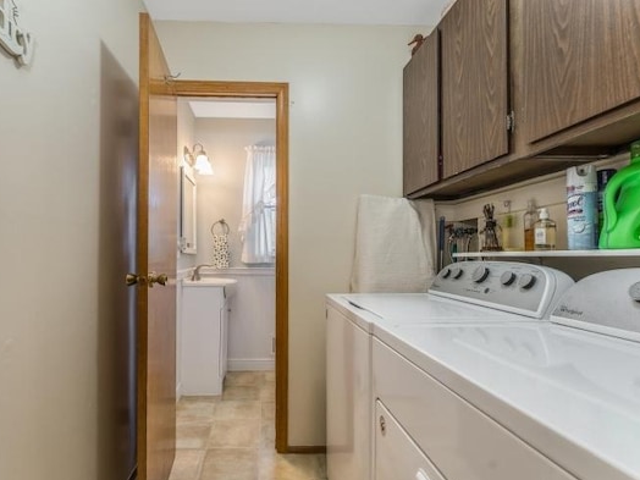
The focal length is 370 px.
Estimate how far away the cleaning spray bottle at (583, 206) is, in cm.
112.8
